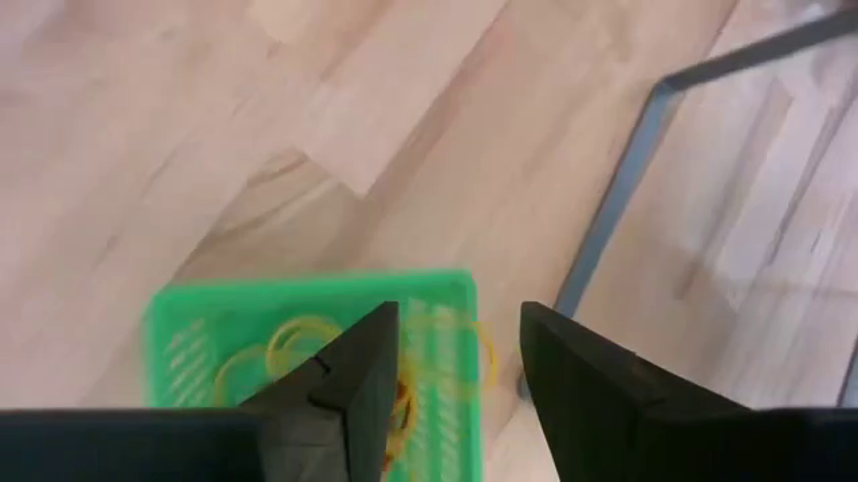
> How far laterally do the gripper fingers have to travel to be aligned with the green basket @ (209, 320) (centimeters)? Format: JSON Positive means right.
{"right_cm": -10.1}
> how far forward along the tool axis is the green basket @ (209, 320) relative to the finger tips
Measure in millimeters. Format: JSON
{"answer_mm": 60}
